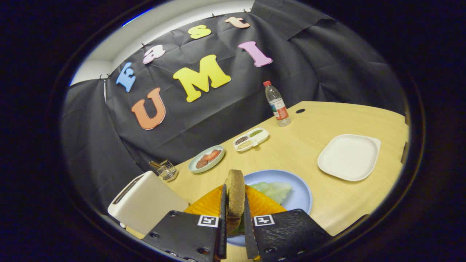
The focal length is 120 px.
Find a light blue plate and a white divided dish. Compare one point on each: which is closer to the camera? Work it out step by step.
Light blue plate: pixel (298, 200), depth ≈ 14.5 cm
White divided dish: pixel (263, 135), depth ≈ 49.3 cm
Depths: 14.5 < 49.3
Closer to the camera: light blue plate
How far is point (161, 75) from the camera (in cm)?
67.4
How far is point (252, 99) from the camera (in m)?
0.808
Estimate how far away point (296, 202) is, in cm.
14.4
